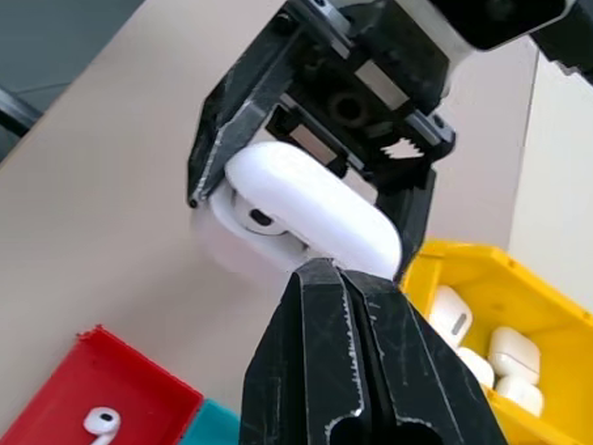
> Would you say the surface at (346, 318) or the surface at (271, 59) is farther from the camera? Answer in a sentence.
Out of the surface at (346, 318) and the surface at (271, 59), the one further from the camera is the surface at (271, 59).
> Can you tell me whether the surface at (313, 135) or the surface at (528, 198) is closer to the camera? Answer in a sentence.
Between the surface at (313, 135) and the surface at (528, 198), the one that comes first in depth is the surface at (313, 135).
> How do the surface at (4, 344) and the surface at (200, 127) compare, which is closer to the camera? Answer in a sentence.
Between the surface at (4, 344) and the surface at (200, 127), the lens is nearest to the surface at (200, 127).
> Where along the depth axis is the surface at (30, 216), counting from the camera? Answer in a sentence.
Seen from the camera, the surface at (30, 216) lies at a depth of 12.3 in.
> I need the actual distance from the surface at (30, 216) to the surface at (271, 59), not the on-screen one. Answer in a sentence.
A string stretched from the surface at (30, 216) to the surface at (271, 59) would measure 9.0 in.
